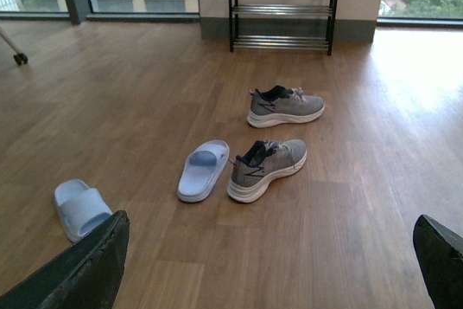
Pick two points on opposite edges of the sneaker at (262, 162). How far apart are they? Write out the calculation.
Physical span ≈ 9.7 cm
Edge pixels: (252, 147), (273, 178)
Apparent span = sqrt((273 - 252)^2 + (178 - 147)^2) = 37 px
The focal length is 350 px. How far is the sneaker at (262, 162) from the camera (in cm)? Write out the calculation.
Distance from the camera = focal length * physical span / apparent span = 350 * 9.7 / 37 = 91.8 cm
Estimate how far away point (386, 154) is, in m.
1.012
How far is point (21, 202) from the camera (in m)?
0.846
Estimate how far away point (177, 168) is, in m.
0.962
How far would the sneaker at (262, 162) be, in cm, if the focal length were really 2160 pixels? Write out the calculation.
Distance from the camera = focal length * physical span / apparent span = 2160 * 9.7 / 37 = 566.3 cm
